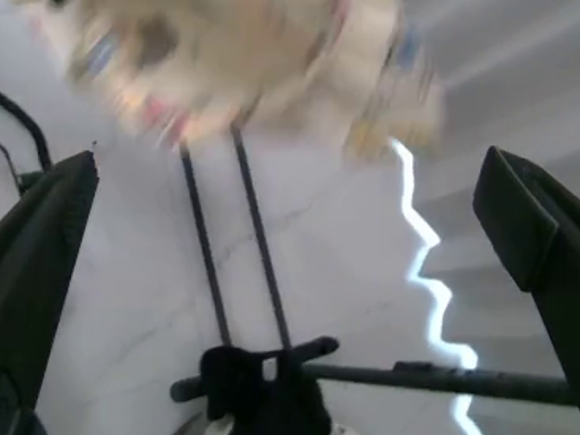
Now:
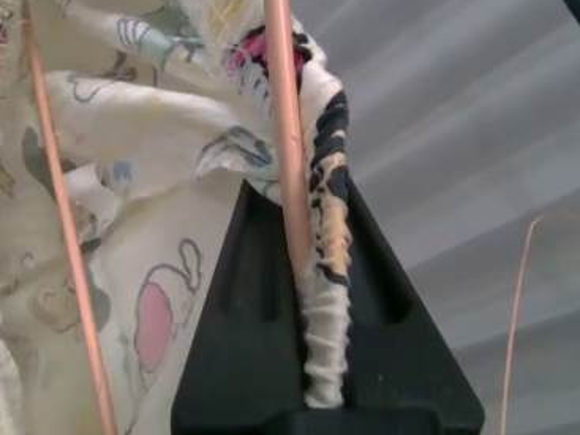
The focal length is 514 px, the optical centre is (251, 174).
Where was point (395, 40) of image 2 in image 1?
out of view
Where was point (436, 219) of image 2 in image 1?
out of view
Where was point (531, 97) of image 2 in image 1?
out of view
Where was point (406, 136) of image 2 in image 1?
out of view
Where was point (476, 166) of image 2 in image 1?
out of view
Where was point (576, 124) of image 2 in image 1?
out of view
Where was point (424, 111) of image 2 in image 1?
out of view
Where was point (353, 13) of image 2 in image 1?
out of view
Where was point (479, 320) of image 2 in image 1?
out of view
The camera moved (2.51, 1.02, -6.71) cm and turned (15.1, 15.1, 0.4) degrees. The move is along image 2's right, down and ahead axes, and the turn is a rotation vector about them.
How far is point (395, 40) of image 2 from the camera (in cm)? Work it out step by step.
Same point in image 1: out of view, so can't triangulate
Depth ≈ 125.8 cm
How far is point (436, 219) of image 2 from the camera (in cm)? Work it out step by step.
Same point in image 1: out of view, so can't triangulate
Depth ≈ 117.6 cm
